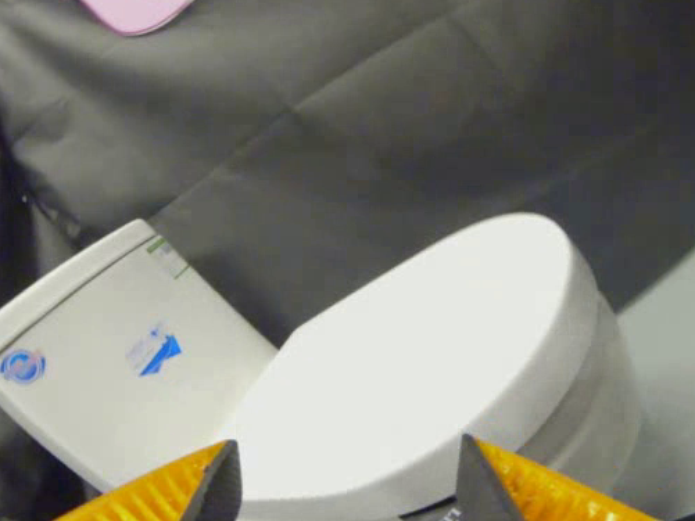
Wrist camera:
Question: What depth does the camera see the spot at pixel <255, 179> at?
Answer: I'd say 75.8 centimeters.

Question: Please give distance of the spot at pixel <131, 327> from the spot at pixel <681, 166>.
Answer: My estimate is 92.4 centimeters.

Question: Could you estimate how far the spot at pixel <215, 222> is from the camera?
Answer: The spot at pixel <215, 222> sits about 79.4 centimeters away.

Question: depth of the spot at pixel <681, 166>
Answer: It's 64.4 centimeters away.

